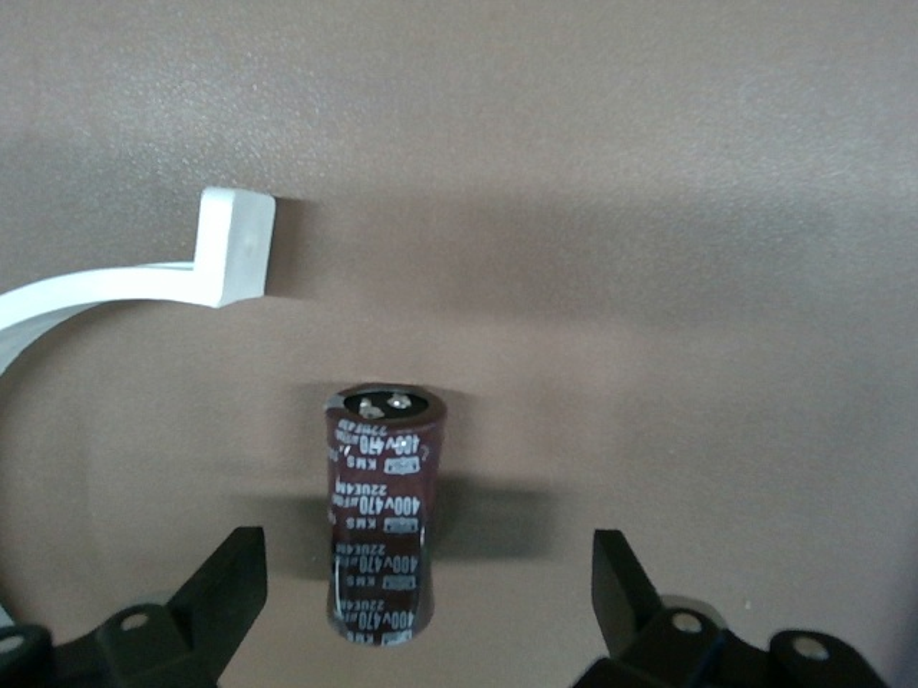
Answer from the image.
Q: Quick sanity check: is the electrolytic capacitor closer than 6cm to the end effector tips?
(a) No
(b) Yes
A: (b) Yes
